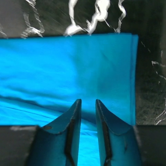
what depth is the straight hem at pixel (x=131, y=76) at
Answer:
About 140 mm from the camera.
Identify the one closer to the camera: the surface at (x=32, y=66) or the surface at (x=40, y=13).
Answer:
That would be the surface at (x=40, y=13).
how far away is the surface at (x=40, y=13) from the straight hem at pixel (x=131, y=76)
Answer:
About 113 mm, straight-line.
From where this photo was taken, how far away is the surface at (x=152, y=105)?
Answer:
I'd say 148 mm.
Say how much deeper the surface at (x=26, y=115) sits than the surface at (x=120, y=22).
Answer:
92 mm more distance.
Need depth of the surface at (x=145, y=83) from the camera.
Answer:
That's 139 mm.
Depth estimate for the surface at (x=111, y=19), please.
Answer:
I'd estimate 122 mm.
